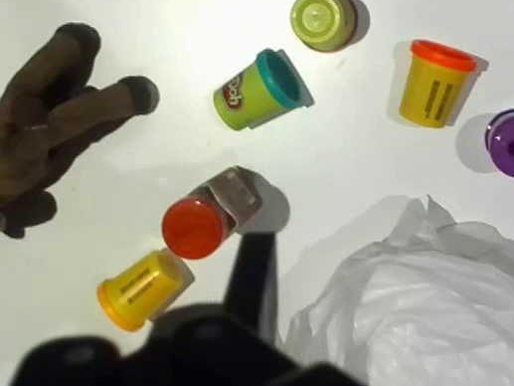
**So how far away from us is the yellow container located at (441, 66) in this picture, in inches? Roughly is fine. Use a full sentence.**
Looking through the camera, the yellow container located at (441, 66) is about 21 in away.

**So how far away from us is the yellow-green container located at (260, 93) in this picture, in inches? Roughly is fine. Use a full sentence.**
Looking through the camera, the yellow-green container located at (260, 93) is about 22 in away.

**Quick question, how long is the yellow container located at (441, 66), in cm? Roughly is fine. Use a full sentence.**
The object referred to as the yellow container located at (441, 66) is roughly 6 cm long.

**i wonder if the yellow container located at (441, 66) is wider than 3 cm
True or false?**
True.

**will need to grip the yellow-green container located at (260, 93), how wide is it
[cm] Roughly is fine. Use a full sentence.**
To fit around the yellow-green container located at (260, 93), the fingers should spread 4 cm.

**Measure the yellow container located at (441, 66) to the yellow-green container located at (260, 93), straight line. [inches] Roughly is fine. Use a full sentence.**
The vector from the yellow container located at (441, 66) to the yellow-green container located at (260, 93) has a length of 5 in.

